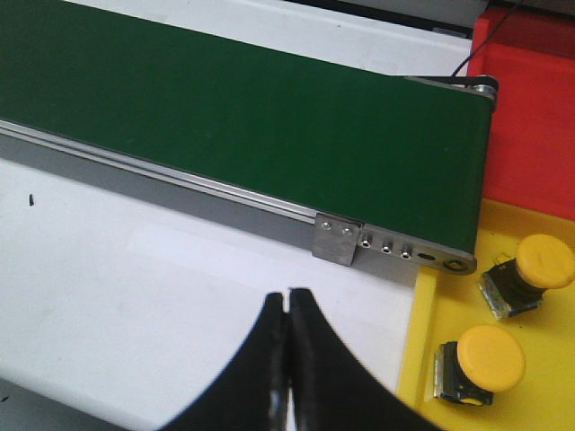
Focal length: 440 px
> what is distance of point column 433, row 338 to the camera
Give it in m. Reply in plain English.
The range from the camera to point column 433, row 338 is 0.337 meters.
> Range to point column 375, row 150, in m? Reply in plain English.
Relative to the camera, point column 375, row 150 sits at a depth of 0.343 meters.
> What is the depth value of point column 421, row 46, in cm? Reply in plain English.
From the viewpoint of this photo, point column 421, row 46 is 50.3 centimeters away.
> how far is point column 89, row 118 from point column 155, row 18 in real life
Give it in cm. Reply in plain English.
A straight line from point column 155, row 18 to point column 89, row 118 would be 23.2 centimeters long.
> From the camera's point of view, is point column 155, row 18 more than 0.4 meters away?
Yes.
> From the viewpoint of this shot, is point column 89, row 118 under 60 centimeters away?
Yes.
